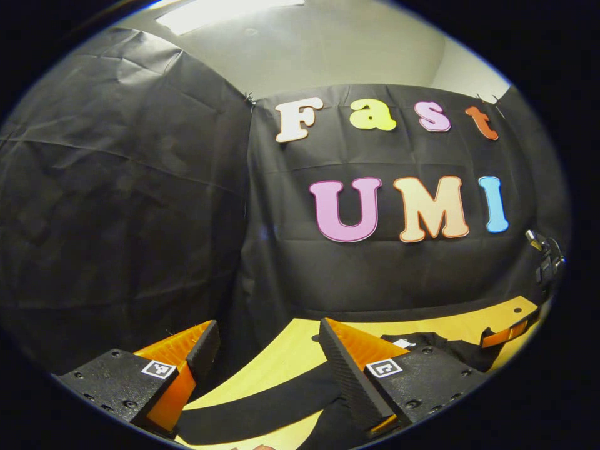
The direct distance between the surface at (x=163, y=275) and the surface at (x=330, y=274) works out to 0.64 m.
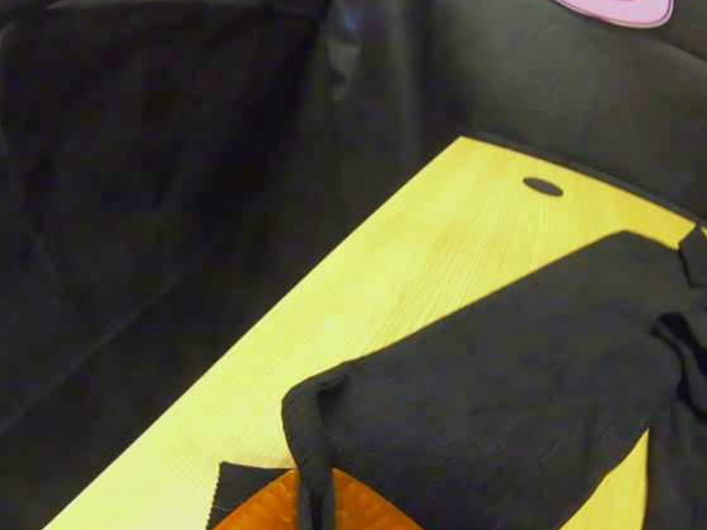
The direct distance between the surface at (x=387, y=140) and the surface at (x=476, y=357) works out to 0.71 m.
